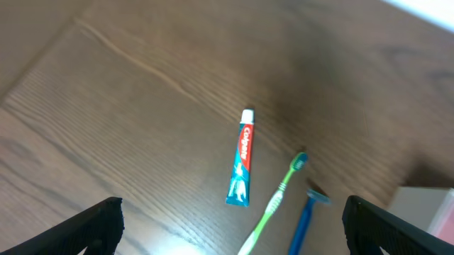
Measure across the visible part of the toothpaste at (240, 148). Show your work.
True size ≈ 14.7 cm
Edges: (237, 205), (243, 110)
Apparent size = √((243 − 237)² + (205 − 110)²) = 95 px
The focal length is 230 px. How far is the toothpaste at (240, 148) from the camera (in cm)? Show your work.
Distance from the camera = focal length × true size / apparent size = 230 × 14.7 / 95 = 35.6 cm
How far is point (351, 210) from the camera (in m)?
0.086
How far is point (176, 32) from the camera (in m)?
0.413
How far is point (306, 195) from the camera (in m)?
0.349
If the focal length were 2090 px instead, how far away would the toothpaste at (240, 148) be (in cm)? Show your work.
Distance from the camera = focal length × true size / apparent size = 2090 × 14.7 / 95 = 323.4 cm
